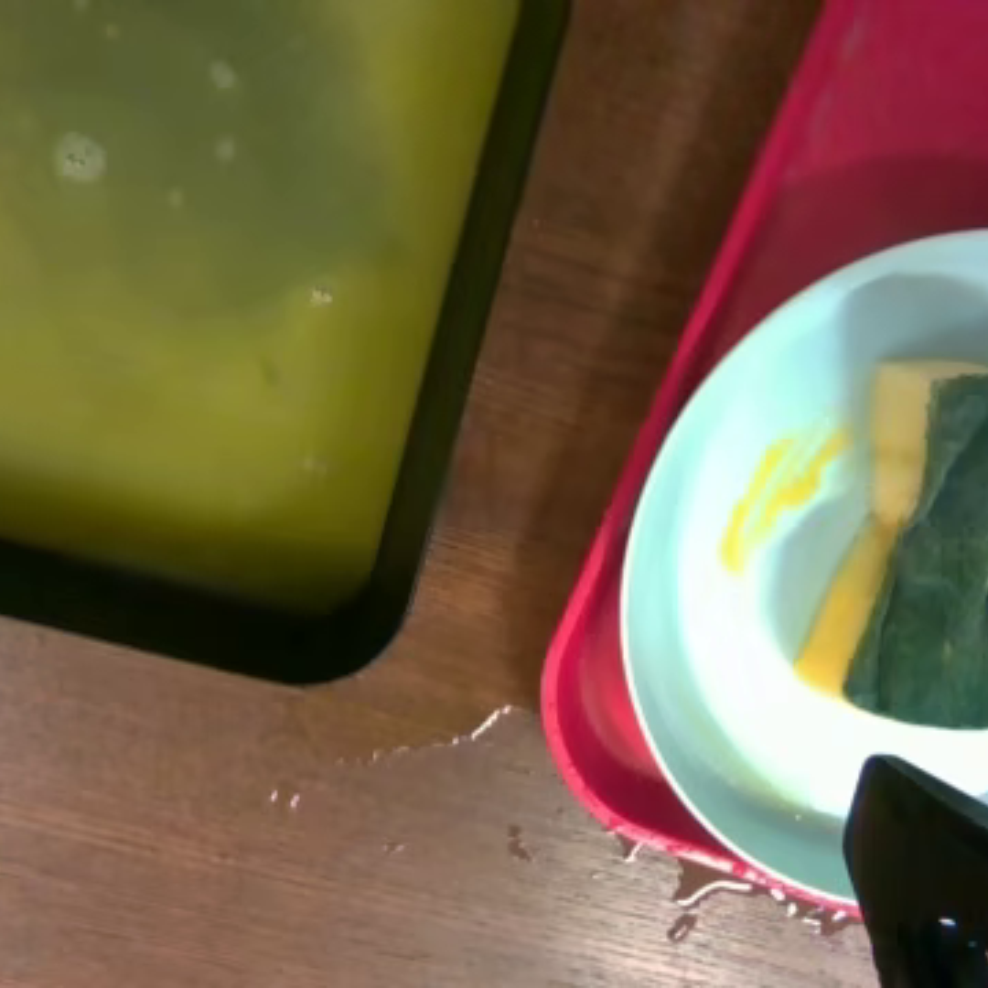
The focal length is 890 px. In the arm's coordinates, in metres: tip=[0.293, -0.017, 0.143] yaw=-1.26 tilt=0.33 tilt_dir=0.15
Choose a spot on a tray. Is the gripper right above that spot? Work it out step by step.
Tray: at (978, 113)
Where the gripper would land: (383, 551)
Gap right in the image ≈ 0.159 m
Gap up in the image ≈ 0.118 m
Image right, in the arm's axes = (cos(yaw), sin(yaw)) = (cos(-1.26), sin(-1.26)) = (0.306, -0.952)
Image up, in the arm's axes = (-sin(yaw), cos(yaw)) = (0.952, 0.306)
Move = gap right × image right + gap up × image up = 0.159 × (0.306, -0.952) + 0.118 × (0.952, 0.306) = (0.161, -0.115) m
Target = tip + move = (0.293, -0.017) + (0.161, -0.115) = (0.454, -0.132) m
Distance to move = √(0.161² + (-0.115)²) = 0.198 m
Lined up (within 0.02 m)? 0.198 ≥ 0.02, so no
